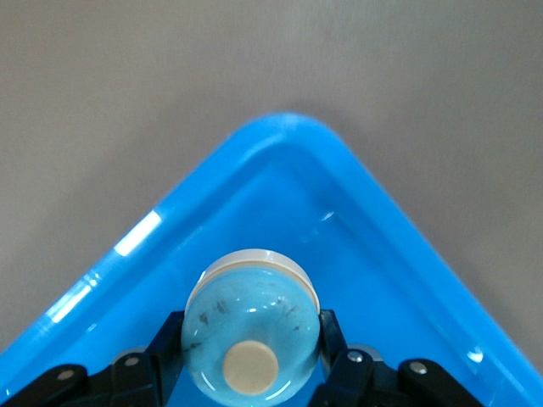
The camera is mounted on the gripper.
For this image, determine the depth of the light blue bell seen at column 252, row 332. Roughly 11.9 cm from the viewpoint.
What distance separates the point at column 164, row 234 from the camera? Close to 16.5 cm.
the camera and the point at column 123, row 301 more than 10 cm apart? yep
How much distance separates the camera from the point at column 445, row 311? About 18.1 cm from the camera.
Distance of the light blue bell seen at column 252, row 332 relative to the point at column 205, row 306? Somewhere around 2.1 cm.
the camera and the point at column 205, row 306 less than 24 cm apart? yep
